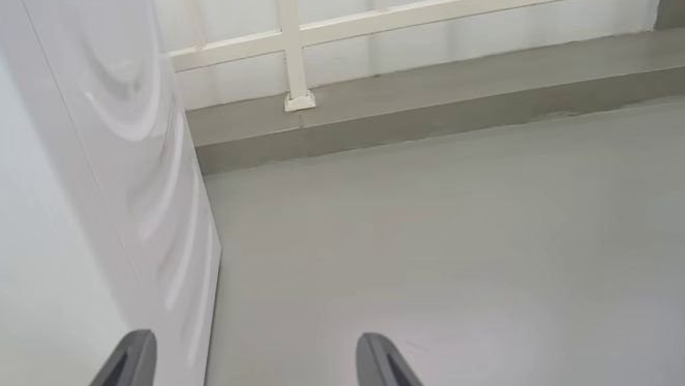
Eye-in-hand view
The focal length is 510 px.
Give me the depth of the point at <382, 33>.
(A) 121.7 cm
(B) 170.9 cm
(A)
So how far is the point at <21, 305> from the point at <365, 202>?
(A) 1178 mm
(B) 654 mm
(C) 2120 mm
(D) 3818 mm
(B)
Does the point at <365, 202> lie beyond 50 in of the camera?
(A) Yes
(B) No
(B)
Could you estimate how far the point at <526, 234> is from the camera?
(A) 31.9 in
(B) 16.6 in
(A)
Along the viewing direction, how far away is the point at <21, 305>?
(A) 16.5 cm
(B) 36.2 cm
(B)
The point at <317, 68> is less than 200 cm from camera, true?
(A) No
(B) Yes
(B)
